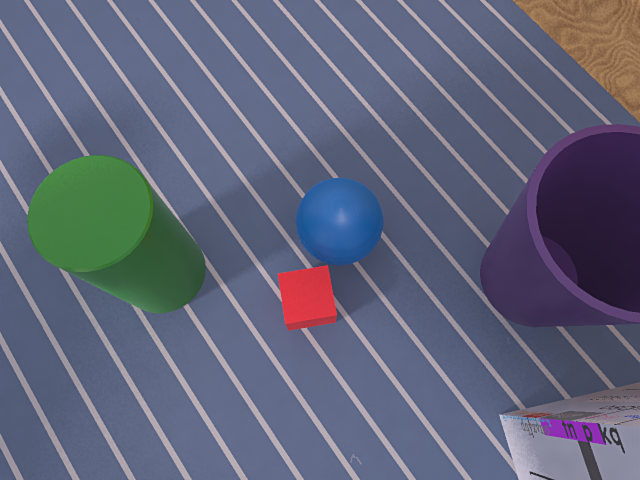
Q1. I'd like the distance from the camera to the cube at [307, 298]. Tell me briefly.
A1. Its depth is about 21.7 centimeters.

Q2. For this image, determine the depth of the cylinder. Tell me briefly.
A2. Close to 16.2 centimeters.

Q3. Looking at the cylinder, how wide is it? Tell me briefly.
A3. It measures about 4.1 centimeters.

Q4. Does the ball have a width larger than 7 centimeters?
A4. No.

